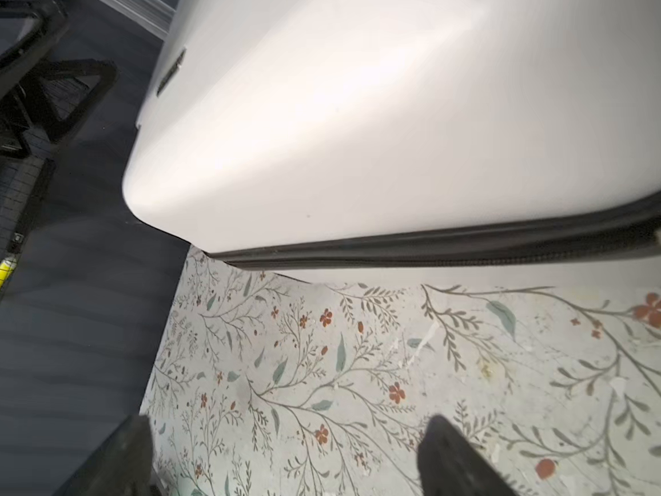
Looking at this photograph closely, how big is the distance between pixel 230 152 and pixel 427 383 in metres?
0.224

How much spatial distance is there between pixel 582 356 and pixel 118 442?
0.232m

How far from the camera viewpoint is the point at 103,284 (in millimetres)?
696

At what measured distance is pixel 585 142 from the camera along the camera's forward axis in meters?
0.083

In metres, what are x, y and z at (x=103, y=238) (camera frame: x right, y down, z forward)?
(-0.435, -0.018, 0.690)

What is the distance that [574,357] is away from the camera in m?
0.231

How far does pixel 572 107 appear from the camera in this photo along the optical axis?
7.6cm

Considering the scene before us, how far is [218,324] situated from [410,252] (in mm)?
473

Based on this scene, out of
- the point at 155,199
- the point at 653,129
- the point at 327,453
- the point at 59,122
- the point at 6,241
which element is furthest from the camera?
the point at 6,241

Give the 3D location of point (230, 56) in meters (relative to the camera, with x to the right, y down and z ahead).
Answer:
(-0.040, -0.071, 0.144)

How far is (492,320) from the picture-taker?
268 mm

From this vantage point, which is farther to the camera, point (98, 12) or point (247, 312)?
point (98, 12)

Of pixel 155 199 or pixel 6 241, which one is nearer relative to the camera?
pixel 155 199

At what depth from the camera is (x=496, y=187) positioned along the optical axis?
10.1cm

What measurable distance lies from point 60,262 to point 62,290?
0.049 m

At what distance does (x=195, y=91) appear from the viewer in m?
0.174

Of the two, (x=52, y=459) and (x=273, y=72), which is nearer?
(x=273, y=72)

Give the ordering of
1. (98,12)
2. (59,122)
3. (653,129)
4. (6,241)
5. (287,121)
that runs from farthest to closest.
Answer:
(98,12) → (6,241) → (59,122) → (287,121) → (653,129)

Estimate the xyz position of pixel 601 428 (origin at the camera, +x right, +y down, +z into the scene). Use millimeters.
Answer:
(133, 83, 215)

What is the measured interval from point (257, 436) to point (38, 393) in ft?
1.617

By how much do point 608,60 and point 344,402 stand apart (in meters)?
0.314

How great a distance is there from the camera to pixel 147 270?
74.5 cm

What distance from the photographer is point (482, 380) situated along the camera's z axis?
263 mm
